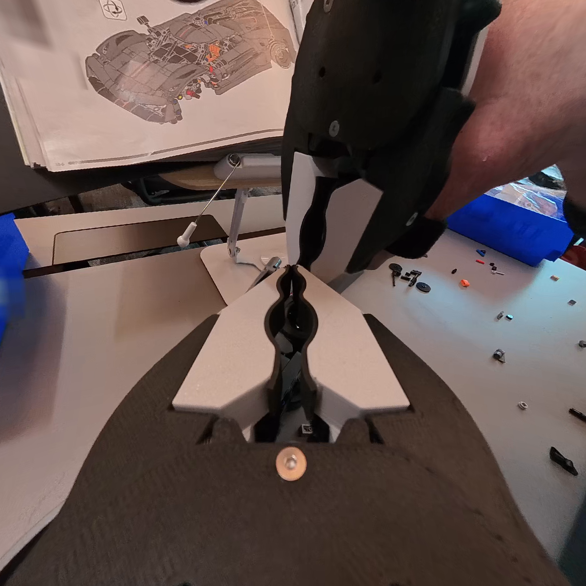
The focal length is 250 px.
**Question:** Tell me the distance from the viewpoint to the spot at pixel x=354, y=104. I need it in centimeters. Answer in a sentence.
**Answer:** The spot at pixel x=354, y=104 has a depth from the camera of 9.3 cm.

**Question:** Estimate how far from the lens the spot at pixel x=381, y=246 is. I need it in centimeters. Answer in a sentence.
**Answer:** In this image, the depth of the spot at pixel x=381, y=246 is roughly 10.5 cm.

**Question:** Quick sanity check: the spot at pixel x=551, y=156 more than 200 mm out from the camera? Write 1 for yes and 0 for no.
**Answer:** 0

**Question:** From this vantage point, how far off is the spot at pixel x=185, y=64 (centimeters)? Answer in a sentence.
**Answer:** The distance from the camera to the spot at pixel x=185, y=64 is 21.2 cm.

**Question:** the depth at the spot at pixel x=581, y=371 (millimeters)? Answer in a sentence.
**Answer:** In camera coordinates, the spot at pixel x=581, y=371 has a depth of 332 mm.

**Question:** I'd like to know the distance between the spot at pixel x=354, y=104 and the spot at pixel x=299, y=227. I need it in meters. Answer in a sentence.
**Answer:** The spot at pixel x=354, y=104 and the spot at pixel x=299, y=227 sit about 0.063 m from each other.

